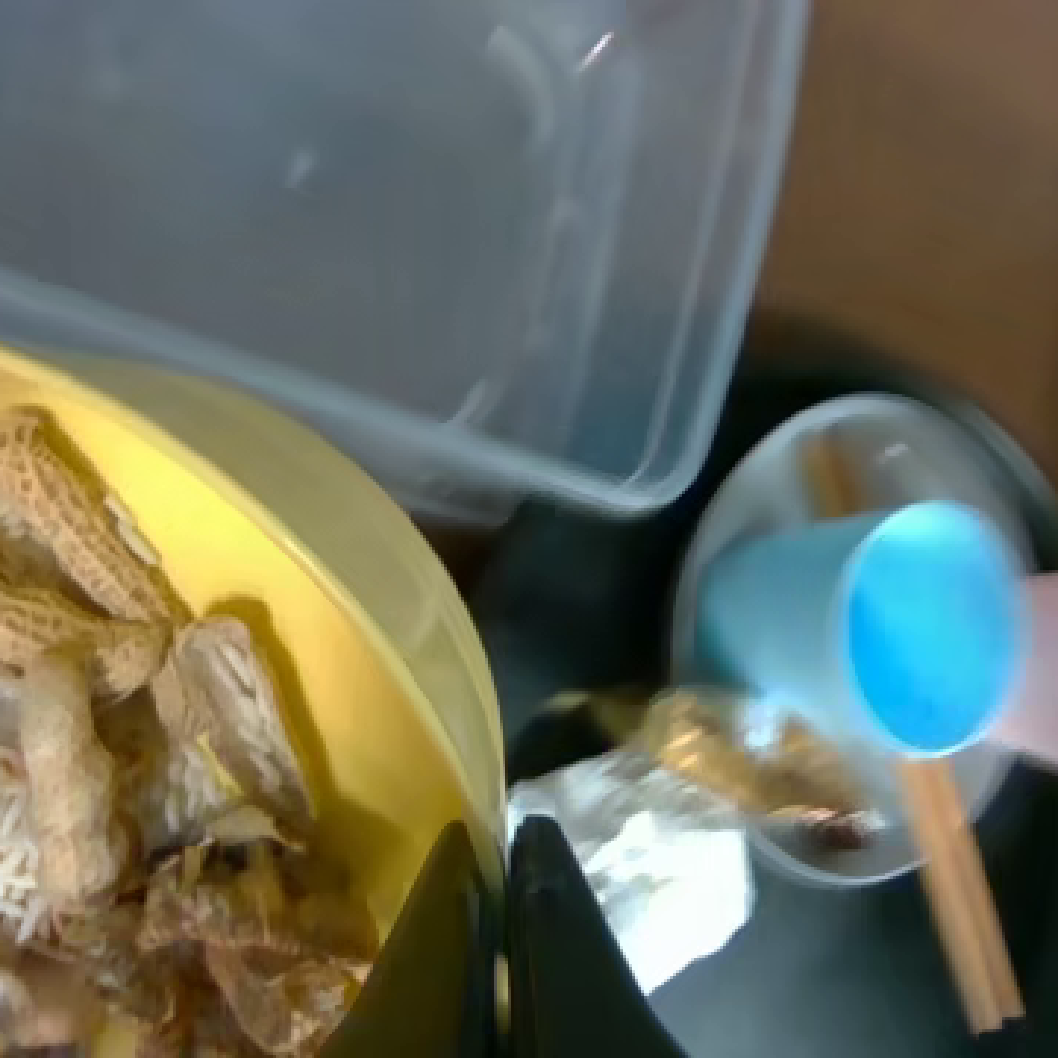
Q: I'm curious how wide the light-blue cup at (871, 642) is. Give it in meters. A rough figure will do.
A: About 0.07 meters across.
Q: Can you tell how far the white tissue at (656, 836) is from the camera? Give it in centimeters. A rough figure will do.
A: Looks like 31 centimeters.
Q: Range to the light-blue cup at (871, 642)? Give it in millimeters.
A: About 311 millimeters from the camera.
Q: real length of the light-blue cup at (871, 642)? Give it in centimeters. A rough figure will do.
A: Probably 10 centimeters.
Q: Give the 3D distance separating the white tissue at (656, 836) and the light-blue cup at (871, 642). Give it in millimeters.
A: That's roughly 94 millimeters.
